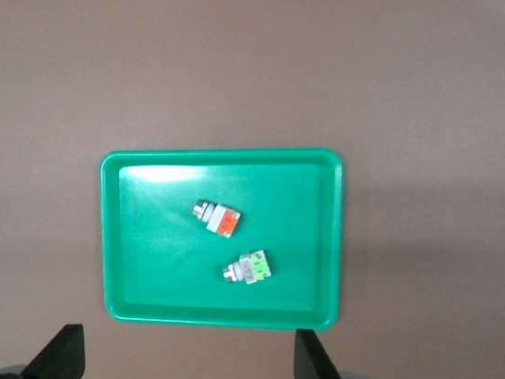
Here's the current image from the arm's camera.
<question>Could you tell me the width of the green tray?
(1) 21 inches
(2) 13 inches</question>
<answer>2</answer>
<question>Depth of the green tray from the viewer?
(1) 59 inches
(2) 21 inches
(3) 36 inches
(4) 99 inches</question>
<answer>2</answer>
